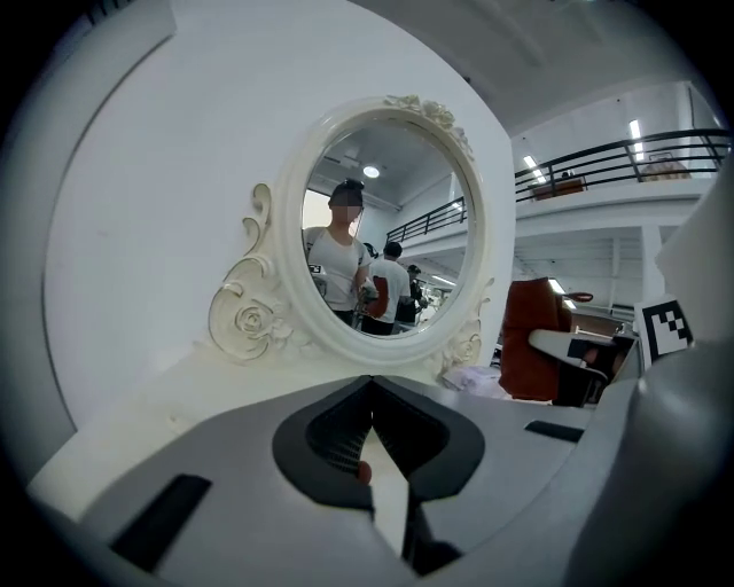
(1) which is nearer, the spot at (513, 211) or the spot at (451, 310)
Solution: the spot at (451, 310)
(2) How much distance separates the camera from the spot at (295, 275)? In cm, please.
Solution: 27.5 cm
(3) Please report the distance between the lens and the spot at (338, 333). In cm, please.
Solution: 31.2 cm
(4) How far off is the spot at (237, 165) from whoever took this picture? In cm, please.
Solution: 22.7 cm
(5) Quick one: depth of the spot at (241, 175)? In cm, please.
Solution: 23.1 cm
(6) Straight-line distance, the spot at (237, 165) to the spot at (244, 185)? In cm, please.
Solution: 4.9 cm
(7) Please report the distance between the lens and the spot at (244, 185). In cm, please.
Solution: 23.5 cm
